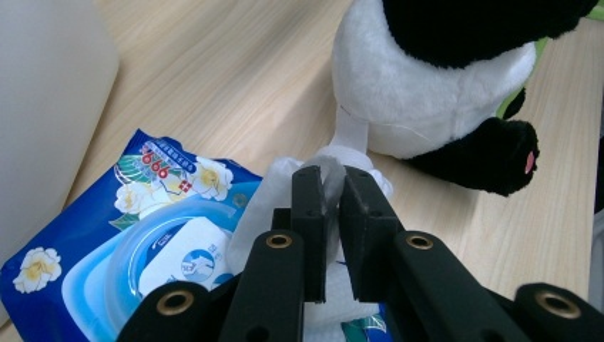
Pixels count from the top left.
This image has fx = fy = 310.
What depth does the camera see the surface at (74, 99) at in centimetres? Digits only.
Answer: 21.2
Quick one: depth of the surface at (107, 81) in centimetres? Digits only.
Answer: 25.1
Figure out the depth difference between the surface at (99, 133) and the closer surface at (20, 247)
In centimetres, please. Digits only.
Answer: 7.4
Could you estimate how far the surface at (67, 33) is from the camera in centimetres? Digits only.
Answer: 20.1
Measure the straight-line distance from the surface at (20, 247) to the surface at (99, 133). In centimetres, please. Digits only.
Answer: 10.4
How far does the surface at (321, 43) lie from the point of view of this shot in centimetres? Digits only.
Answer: 30.7
